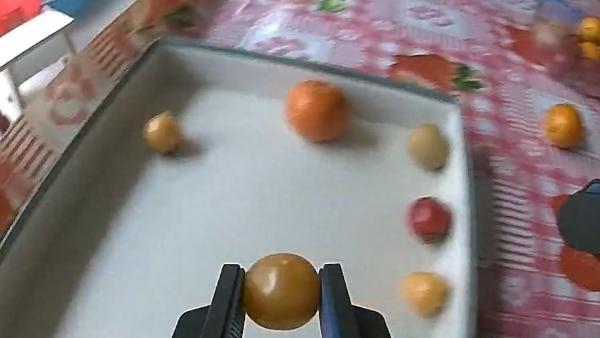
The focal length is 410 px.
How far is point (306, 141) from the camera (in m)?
0.254
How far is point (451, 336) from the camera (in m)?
0.157
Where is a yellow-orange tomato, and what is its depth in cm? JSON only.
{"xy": [281, 290], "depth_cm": 10.8}
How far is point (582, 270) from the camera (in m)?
0.200
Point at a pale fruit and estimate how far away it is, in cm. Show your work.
Position in the image: (428, 145)
Opposite edges: (428, 123), (428, 171)
Span in the image = 171 − 123 = 48 px
Real span ≈ 2.8 cm
Depth = focal length × real span ÷ span in the image = 410 × 2.8 ÷ 48 = 23.9 cm
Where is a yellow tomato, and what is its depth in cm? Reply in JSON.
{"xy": [163, 132], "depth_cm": 22.8}
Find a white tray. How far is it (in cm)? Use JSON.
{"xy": [171, 62], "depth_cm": 27.3}
